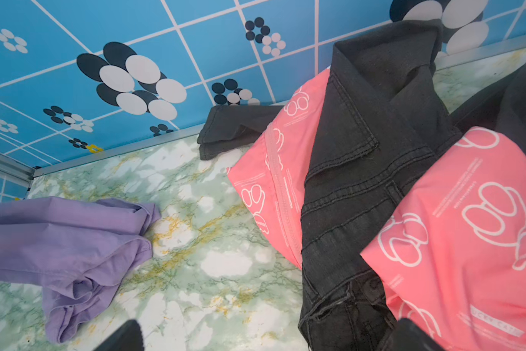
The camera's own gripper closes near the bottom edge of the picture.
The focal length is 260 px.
The TCP must translate sideways to align with the pink garment located at (475, 255), by 0.15 m right.
To grasp the dark grey-black garment located at (234, 126), the jaws have to slide left.
The forward offset of the dark grey-black garment located at (234, 126) from the gripper's fingertips along the tool axis is 0.39 m.
